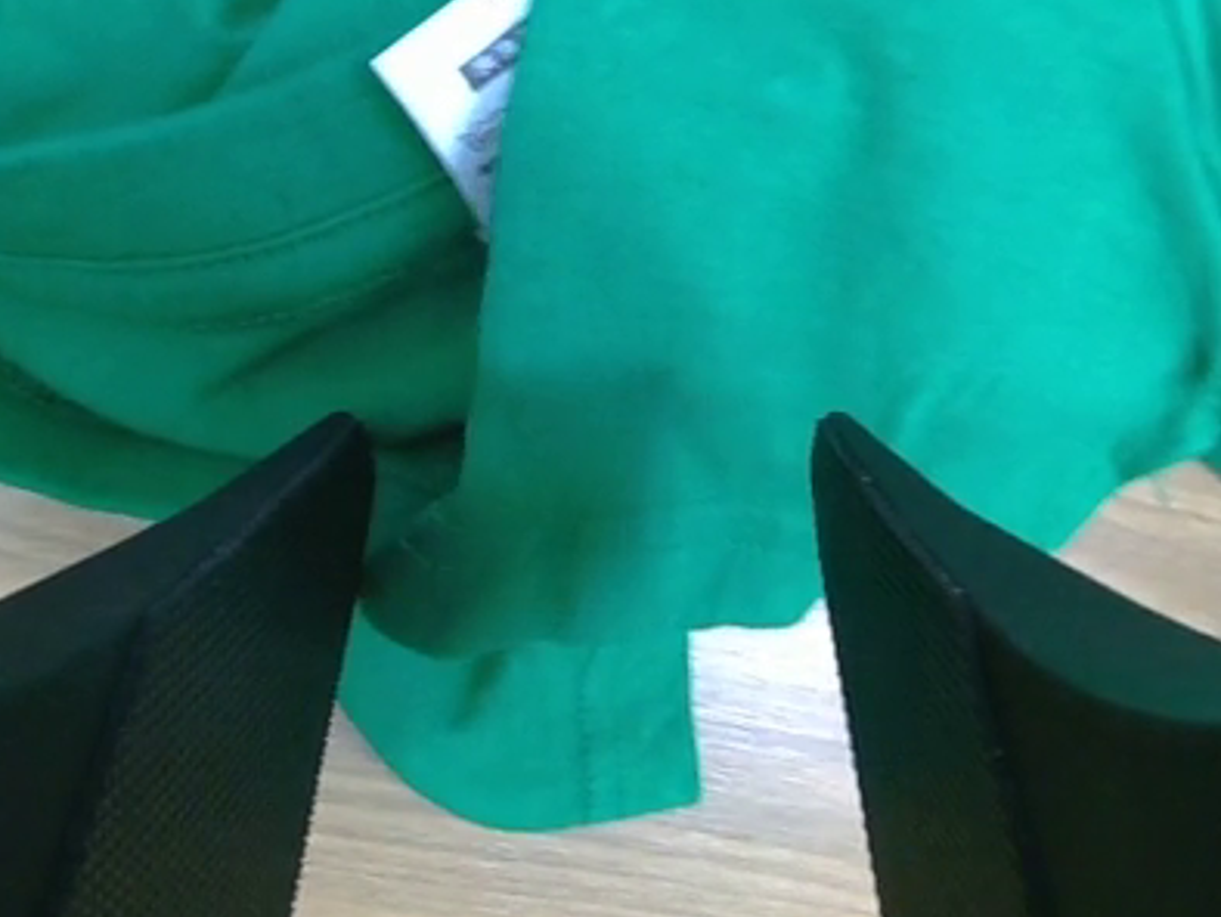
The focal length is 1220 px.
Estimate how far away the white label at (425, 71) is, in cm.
16.1
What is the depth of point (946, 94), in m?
0.185
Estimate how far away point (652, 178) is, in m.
0.168
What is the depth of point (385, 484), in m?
0.176
